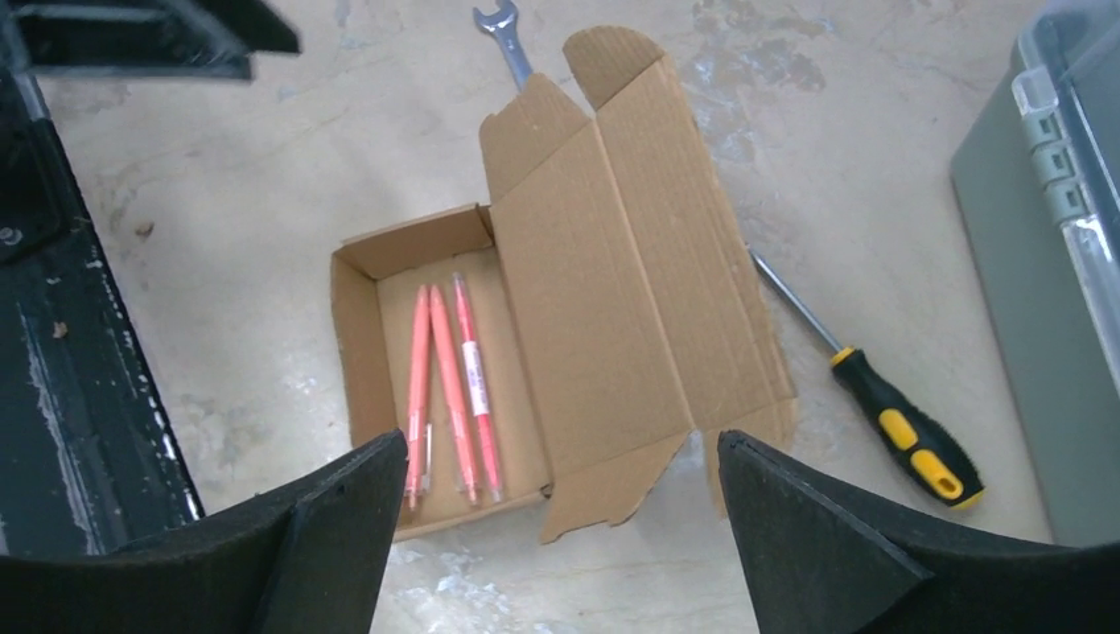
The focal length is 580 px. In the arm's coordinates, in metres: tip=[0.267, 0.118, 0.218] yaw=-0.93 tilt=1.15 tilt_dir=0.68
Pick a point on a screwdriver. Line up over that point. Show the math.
Screwdriver: pixel (923, 448)
Spot straight below the gripper: (591, 470)
Offset right in the picture ≈ 0.177 m
Offset up in the picture ≈ 0.014 m
Picture right, in the arm's axes = (cos(yaw), sin(yaw)) = (cos(-0.93), sin(-0.93)) = (0.598, -0.802)
Picture up, in the arm's axes = (-sin(yaw), cos(yaw)) = (0.802, 0.598)
Move = offset right · picture right + offset up · picture up = 0.177 · (0.598, -0.802) + 0.014 · (0.802, 0.598) = (0.117, -0.134) m
Goal = tip + move = (0.267, 0.118) + (0.117, -0.134) = (0.384, -0.016) m
Distance to move = √(0.117² + (-0.134)²) = 0.178 m
Lined up before moving (within 0.02 m)? 0.178 ≥ 0.02, so no
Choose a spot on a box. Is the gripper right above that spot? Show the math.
Box: pixel (631, 355)
Spot straight below the gripper: (591, 470)
Offset right in the picture ≈ 0.020 m
Offset up in the picture ≈ 0.051 m
Picture right, in the arm's axes = (cos(yaw), sin(yaw)) = (cos(-0.93), sin(-0.93)) = (0.598, -0.802)
Picture up, in the arm's axes = (-sin(yaw), cos(yaw)) = (0.802, 0.598)
Move = offset right · picture right + offset up · picture up = 0.020 · (0.598, -0.802) + 0.051 · (0.802, 0.598) = (0.053, 0.014) m
Goal = tip + move = (0.267, 0.118) + (0.053, 0.014) = (0.320, 0.132) m
Distance to move = √(0.053² + 0.014²) = 0.055 m
Lined up (within 0.02 m)? 0.055 ≥ 0.02, so no
